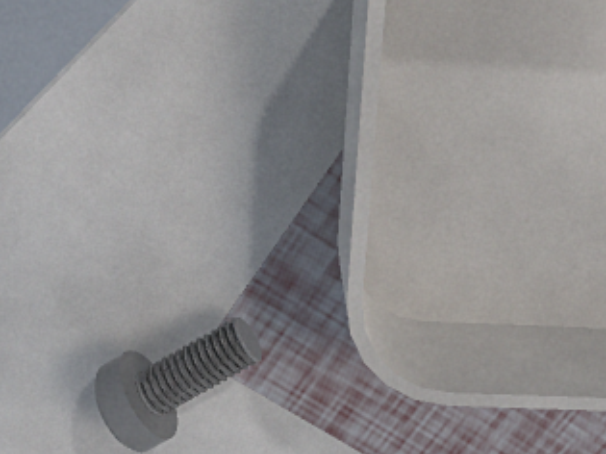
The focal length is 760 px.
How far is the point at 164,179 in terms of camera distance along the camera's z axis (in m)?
0.295

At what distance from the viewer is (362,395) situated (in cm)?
32.3

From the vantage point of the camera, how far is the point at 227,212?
0.299 m

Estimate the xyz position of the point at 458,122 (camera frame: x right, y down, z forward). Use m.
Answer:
(0.059, -0.040, 0.285)

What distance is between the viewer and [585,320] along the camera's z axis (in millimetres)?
310

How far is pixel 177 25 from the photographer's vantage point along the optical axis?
27.8 centimetres

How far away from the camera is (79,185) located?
0.295 m

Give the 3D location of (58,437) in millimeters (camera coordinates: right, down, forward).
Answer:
(-104, 90, 328)

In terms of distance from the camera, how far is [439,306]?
307mm

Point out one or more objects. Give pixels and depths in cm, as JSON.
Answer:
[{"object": "bolt", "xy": [168, 383], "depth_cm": 29.0}]

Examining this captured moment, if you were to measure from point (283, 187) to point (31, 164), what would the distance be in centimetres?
9.6

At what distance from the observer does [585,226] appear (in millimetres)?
297
